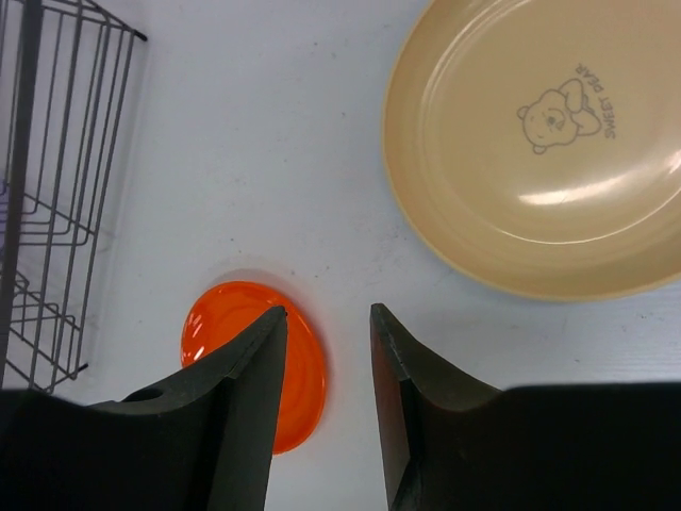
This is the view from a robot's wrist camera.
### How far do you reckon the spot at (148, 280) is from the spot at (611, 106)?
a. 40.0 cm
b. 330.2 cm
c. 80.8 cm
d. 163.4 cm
a.

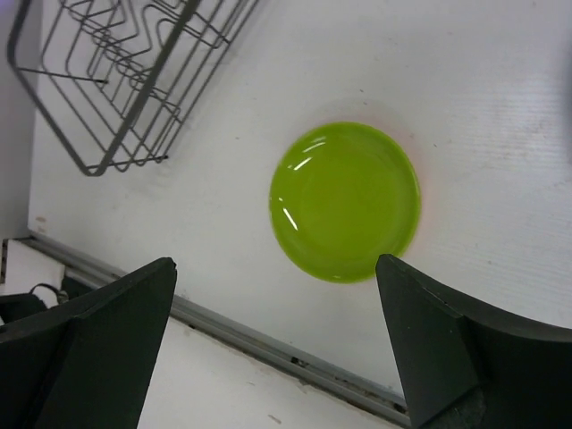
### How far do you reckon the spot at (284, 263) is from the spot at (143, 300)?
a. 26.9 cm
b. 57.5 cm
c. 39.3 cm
a.

